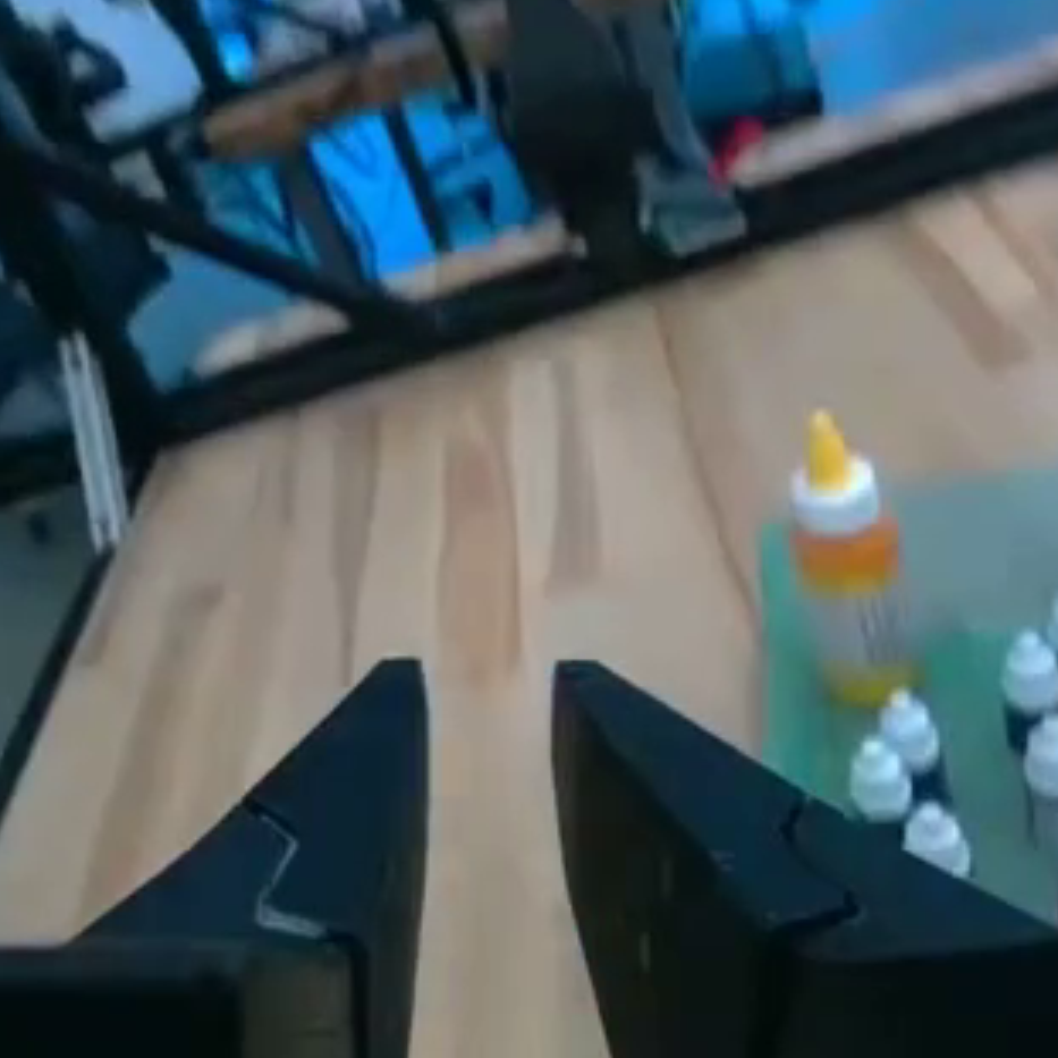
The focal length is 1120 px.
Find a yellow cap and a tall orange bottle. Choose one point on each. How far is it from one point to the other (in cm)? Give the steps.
Yellow cap: at (828, 447), depth ≈ 35.5 cm
Tall orange bottle: at (841, 539), depth ≈ 35.9 cm
Gap in the image plane ≈ 3.0 cm
Depth gap = 35.9 − 35.5 = 0.4 cm
Straight-line distance = √(gap in the image plane² + depth gap²) = √(3.0² + 0.4²) = 3.0 cm
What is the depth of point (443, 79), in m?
1.621
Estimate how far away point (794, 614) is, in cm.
45.6
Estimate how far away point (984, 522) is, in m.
0.390
